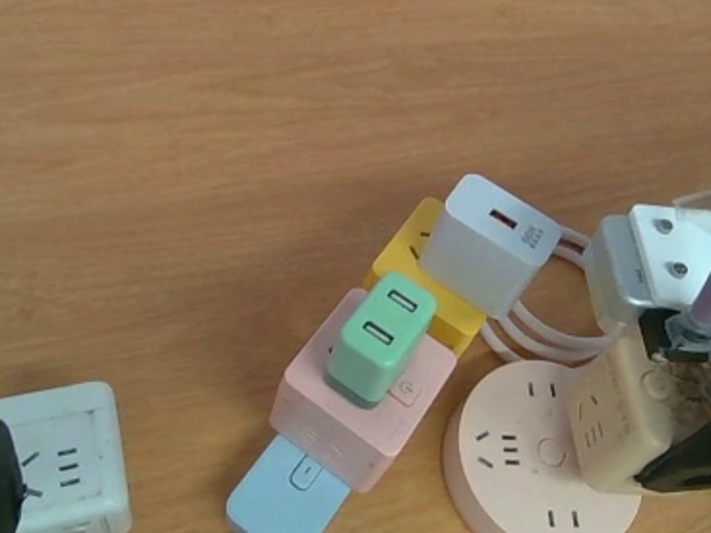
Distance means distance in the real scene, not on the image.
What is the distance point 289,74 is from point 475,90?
0.141 m

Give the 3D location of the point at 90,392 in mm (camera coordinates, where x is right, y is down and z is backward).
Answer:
(-116, 54, -338)

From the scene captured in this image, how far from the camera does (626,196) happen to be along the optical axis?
537 millimetres

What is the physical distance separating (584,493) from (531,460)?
3.0 cm

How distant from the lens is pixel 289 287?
0.448 m

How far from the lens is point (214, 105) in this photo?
0.506m

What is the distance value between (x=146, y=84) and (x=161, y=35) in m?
0.048

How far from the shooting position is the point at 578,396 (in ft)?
1.254

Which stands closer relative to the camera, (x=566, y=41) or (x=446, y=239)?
(x=446, y=239)

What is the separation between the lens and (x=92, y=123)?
0.480 m

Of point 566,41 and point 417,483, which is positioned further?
point 566,41

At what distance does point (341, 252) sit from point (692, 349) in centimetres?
24.4

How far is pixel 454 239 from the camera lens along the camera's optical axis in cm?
33.5

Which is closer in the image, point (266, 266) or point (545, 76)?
point (266, 266)

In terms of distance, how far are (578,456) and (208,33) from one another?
0.374 metres

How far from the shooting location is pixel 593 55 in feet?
2.008

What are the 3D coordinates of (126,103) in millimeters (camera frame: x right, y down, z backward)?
(-150, -107, -492)

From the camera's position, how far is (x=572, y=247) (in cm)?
50.2

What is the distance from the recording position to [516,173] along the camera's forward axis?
0.528m

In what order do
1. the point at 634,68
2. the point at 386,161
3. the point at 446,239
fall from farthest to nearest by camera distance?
the point at 634,68
the point at 386,161
the point at 446,239

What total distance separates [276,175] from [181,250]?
3.22 inches

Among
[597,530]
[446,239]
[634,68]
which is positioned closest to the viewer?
[446,239]

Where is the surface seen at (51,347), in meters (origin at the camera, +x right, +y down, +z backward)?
(-0.159, 0.042, -0.403)
